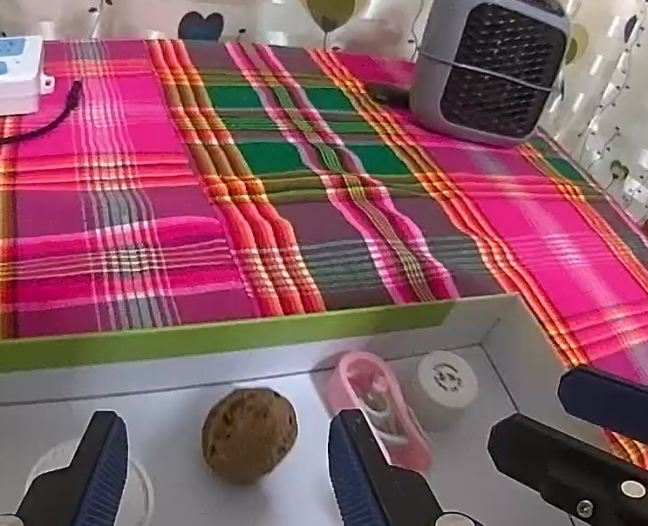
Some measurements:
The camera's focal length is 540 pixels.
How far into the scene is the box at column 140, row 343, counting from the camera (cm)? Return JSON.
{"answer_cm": 15.8}

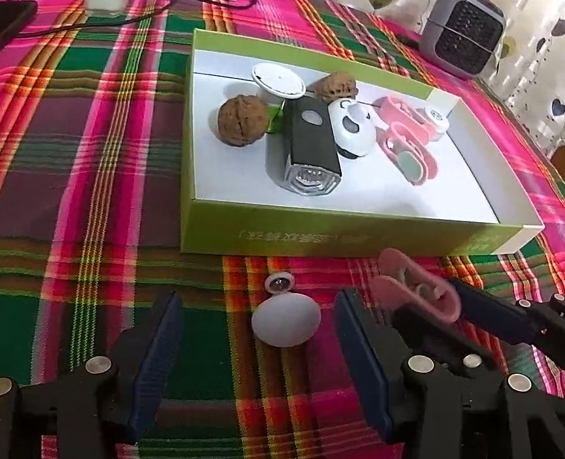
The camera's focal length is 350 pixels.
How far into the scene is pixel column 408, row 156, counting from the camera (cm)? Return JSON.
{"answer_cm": 22.1}

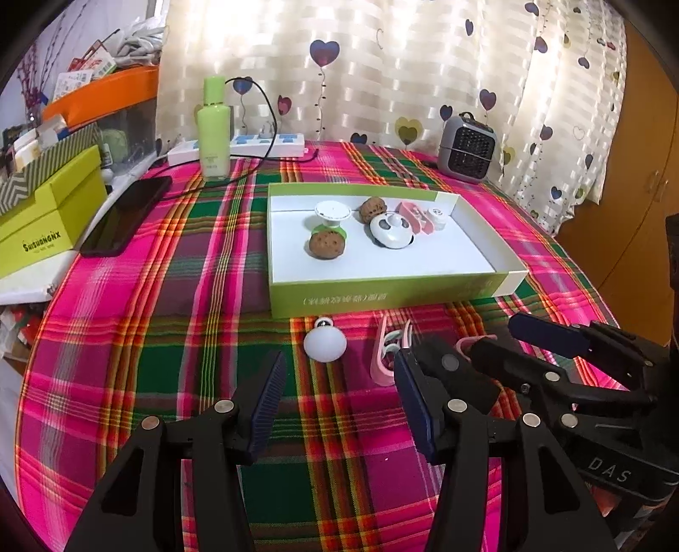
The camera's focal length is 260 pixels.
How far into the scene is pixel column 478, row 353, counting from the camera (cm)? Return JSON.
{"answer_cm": 11.6}

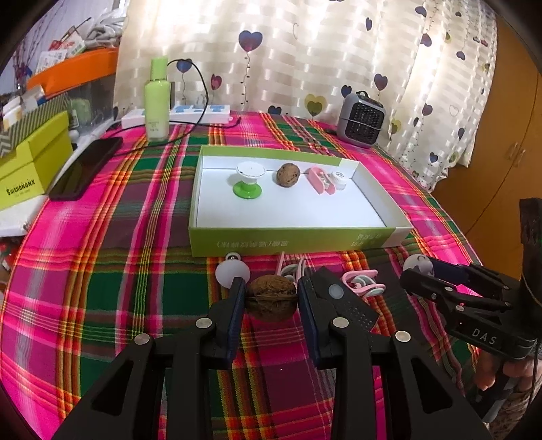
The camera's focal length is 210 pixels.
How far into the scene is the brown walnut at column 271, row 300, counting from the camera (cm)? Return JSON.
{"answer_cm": 10.8}

